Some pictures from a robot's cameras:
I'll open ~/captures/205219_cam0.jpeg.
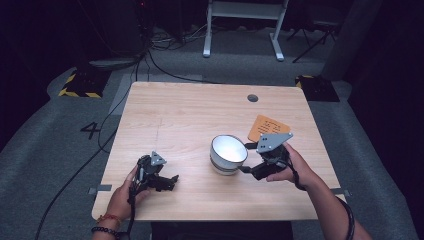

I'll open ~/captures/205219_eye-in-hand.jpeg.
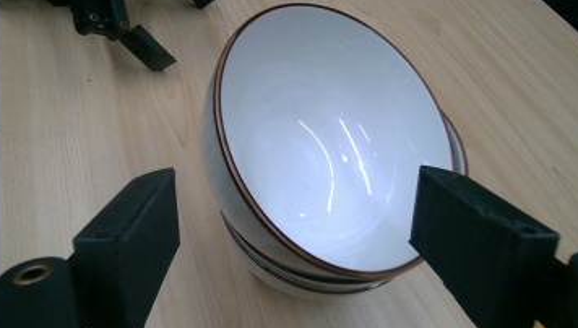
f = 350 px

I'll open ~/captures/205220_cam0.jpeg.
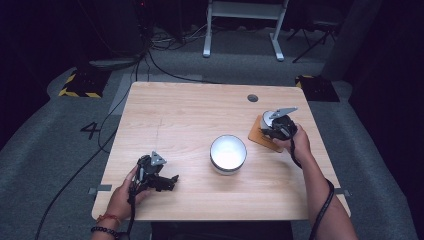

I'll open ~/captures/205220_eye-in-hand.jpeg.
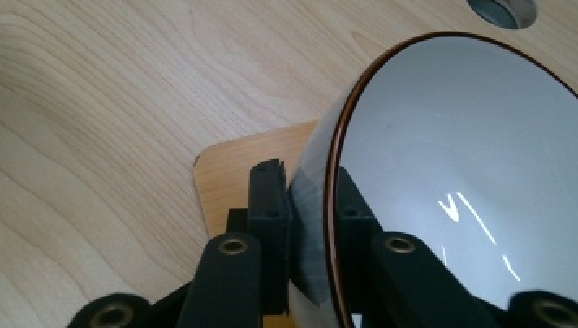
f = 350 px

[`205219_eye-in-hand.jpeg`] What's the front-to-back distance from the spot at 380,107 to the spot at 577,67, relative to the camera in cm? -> That's about 21.1 centimetres.
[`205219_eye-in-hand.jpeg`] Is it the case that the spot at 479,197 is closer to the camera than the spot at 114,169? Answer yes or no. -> Yes.
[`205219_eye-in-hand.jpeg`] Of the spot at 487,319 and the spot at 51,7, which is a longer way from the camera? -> The spot at 51,7 sits farther back.
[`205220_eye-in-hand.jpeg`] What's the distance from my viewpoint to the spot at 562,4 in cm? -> The depth is 24.9 centimetres.
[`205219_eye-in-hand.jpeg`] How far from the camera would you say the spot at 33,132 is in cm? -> It's roughly 24.4 centimetres from the lens.
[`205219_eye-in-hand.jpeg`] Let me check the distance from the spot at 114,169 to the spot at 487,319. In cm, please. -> Estimated: 23.6 centimetres.
